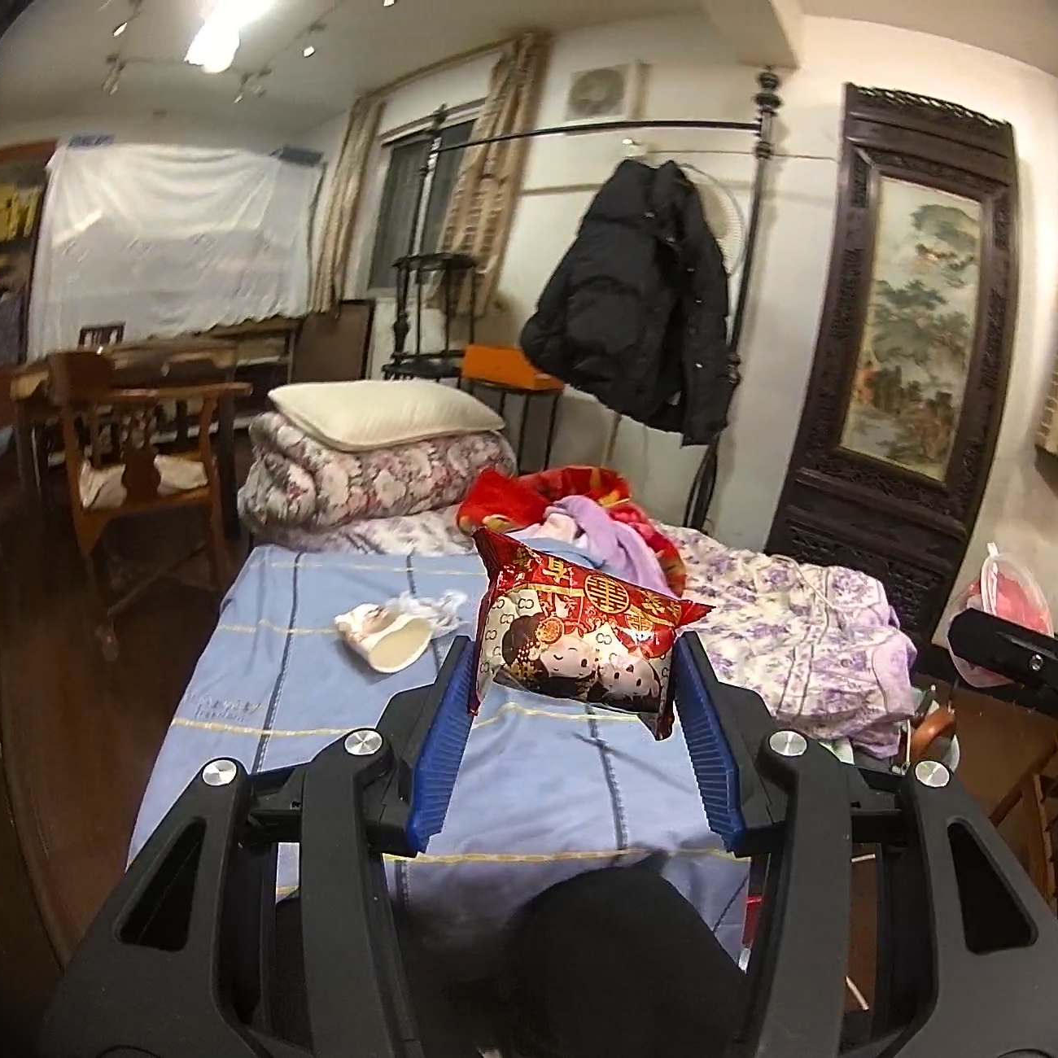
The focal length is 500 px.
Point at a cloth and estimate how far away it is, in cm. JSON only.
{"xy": [627, 321], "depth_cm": 102.7}
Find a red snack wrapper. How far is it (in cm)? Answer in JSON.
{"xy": [560, 630], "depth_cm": 11.1}
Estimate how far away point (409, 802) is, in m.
0.063
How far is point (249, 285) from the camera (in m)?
2.436
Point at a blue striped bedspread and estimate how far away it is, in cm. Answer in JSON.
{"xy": [565, 788], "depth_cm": 36.2}
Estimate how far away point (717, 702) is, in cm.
8.4
